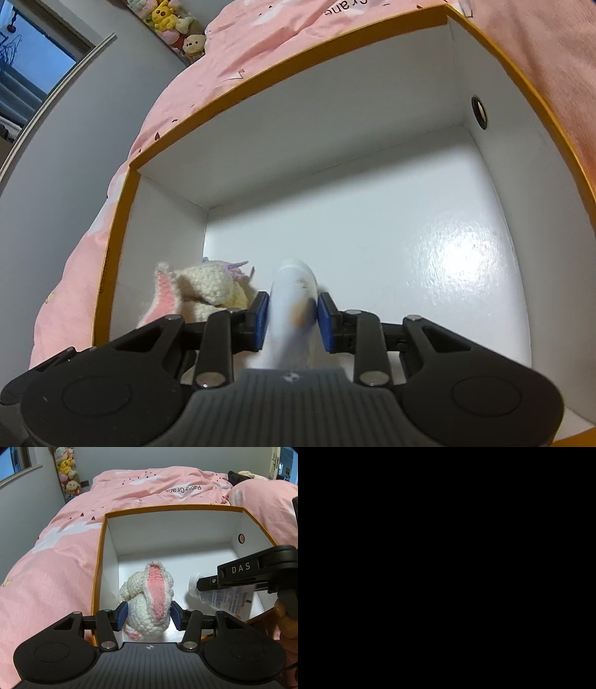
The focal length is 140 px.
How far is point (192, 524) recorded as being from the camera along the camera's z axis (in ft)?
0.86

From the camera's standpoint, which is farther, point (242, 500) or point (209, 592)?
point (242, 500)

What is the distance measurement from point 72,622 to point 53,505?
68.42 inches

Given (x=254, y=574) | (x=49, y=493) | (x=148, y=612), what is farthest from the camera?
(x=49, y=493)

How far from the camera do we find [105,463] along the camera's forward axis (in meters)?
1.28

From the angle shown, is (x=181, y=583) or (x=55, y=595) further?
(x=181, y=583)

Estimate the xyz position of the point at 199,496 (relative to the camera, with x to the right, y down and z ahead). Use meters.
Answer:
(0.166, -0.251, 0.400)

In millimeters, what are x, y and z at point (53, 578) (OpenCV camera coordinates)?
(-122, 10, 147)

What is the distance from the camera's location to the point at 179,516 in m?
0.24

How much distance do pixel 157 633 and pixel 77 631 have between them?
0.08 metres

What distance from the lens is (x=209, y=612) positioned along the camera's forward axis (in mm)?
226

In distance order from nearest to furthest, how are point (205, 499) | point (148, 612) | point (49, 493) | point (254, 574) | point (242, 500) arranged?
point (254, 574) < point (148, 612) < point (242, 500) < point (205, 499) < point (49, 493)

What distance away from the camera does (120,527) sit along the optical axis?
246mm

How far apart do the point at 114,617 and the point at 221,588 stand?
0.12 meters

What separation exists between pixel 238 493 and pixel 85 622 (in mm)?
446

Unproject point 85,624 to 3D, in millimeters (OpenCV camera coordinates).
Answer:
(-46, 39, 89)

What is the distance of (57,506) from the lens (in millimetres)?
1299

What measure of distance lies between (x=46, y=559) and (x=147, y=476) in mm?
731

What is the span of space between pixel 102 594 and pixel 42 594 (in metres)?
0.07

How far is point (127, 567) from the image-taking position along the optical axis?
292 millimetres

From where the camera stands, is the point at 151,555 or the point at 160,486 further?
the point at 160,486

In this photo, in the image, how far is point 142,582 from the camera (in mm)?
143

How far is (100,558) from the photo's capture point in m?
0.17
